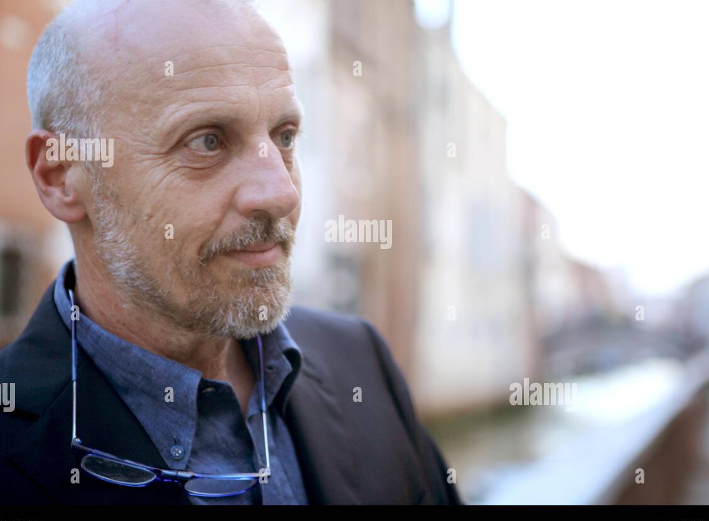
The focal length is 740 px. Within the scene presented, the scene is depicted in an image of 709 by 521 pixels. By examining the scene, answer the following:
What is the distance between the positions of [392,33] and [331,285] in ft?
16.1

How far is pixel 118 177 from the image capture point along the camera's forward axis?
4.67 ft

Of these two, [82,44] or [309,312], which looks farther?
[309,312]

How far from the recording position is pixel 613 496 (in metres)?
2.96

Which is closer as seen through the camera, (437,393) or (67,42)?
(67,42)

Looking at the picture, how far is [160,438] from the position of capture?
1.39 metres

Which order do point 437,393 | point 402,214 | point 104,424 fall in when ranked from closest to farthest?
point 104,424
point 402,214
point 437,393

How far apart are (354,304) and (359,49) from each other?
455cm

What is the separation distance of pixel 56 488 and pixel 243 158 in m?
0.67

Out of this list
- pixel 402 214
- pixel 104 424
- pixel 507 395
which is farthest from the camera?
pixel 507 395

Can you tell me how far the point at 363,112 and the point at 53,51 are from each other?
472 inches

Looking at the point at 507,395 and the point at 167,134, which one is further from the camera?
the point at 507,395

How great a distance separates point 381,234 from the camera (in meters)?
11.6

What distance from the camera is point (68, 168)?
1465 mm

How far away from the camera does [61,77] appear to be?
1442 mm

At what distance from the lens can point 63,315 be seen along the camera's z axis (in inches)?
58.3

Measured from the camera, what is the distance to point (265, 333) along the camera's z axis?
5.10 ft

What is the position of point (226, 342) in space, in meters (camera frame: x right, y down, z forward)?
(-0.27, 0.17, 1.55)

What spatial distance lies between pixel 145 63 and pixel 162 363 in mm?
567

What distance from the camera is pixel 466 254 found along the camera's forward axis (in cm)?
2009

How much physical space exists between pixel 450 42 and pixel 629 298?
5042 centimetres

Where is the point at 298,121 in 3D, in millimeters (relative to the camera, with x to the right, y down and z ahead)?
(-115, -285, 1514)

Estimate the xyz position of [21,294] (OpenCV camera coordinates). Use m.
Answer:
(-3.04, 0.31, 6.76)
